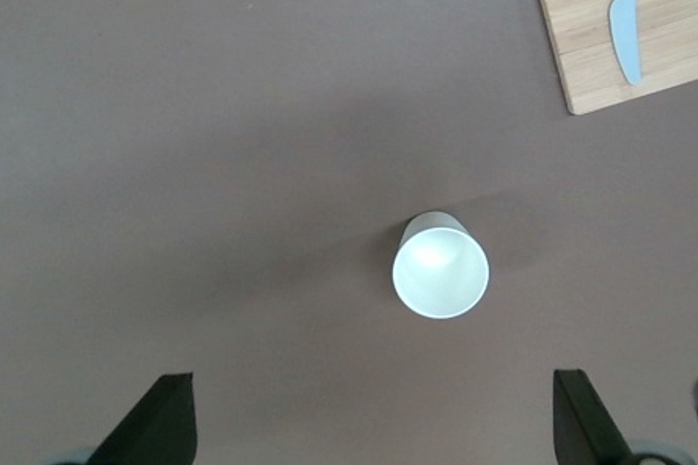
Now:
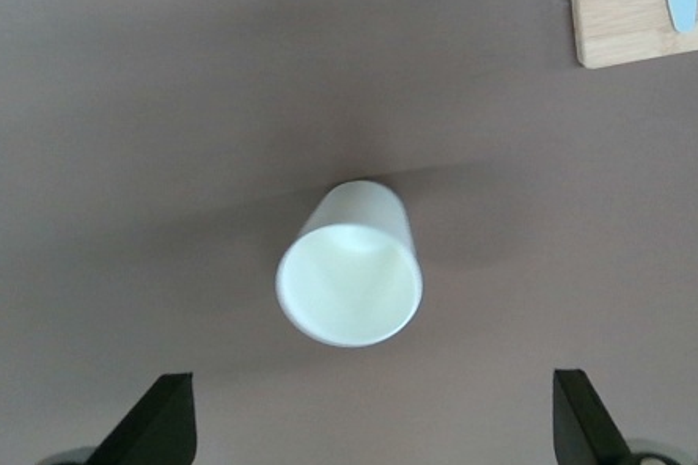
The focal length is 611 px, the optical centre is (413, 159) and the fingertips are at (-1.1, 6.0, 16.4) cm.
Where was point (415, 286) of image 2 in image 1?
[485, 268]
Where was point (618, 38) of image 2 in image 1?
[593, 93]
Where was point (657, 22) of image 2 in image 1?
[617, 80]
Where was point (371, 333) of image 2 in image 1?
[457, 308]
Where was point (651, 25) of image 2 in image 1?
[613, 82]
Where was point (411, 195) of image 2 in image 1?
[468, 218]
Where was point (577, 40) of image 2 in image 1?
[567, 97]
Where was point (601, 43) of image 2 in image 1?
[582, 97]
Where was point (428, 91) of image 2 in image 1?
[472, 144]
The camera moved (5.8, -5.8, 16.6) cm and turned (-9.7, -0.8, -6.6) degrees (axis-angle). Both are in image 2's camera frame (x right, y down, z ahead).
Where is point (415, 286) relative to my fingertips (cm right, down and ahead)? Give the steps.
Same point in image 1: (485, 268)
Lens distortion: small
Without the rotation = (485, 268) rotated by (9.7, 0.8, 6.6) degrees = (485, 172)
Disparity in y = 172 - 286 = -114 px
Pixels from centre = 172 - 159 = 13 px
Depth = (focal length × move down - pixels from centre × move ahead) / disparity = (611 × (-5.8) - 13 × 16.6) / (-114) = (-3543.8 - 215.8) / (-114) = -3759.6 / (-114) = 33.0 cm
Right of the camera = (x - centre x) × depth / focal length = (415 - 413) × 33.0 / 611 = 0.1 cm
Down from the camera = (y - centre y) × depth / focal length = (286 - 159) × 33.0 / 611 = 6.9 cm
Offset = (right, down, depth) - fingertips = (0.1, 6.9, 33.0) - (-1.1, 6.0, 16.4) = (1.2, 0.9, 16.6) cm
Between the fingers? no
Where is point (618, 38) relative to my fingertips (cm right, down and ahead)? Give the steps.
Same point in image 1: (593, 93)
Lens distortion: small
Without the rotation = (593, 93) rotated by (9.7, 0.8, 6.6) degrees = (621, 8)
Disparity in y = 8 - 38 = -30 px
Pixels from centre = 8 - 159 = -151 px
Depth = (focal length × move down - pixels from centre × move ahead) / disparity = (611 × (-5.8) - (-151) × 16.6) / (-30) = (-3543.8 - (-2506.6)) / (-30) = -1037.2 / (-30) = 34.6 cm
Right of the camera = (x - centre x) × depth / focal length = (618 - 413) × 34.6 / 611 = 11.6 cm
Down from the camera = (y - centre y) × depth / focal length = (38 - 159) × 34.6 / 611 = -6.9 cm
Offset = (right, down, depth) - fingertips = (11.6, -6.9, 34.6) - (-1.1, 6.0, 16.4) = (12.7, -12.9, 18.2) cm
Between the fingers? no
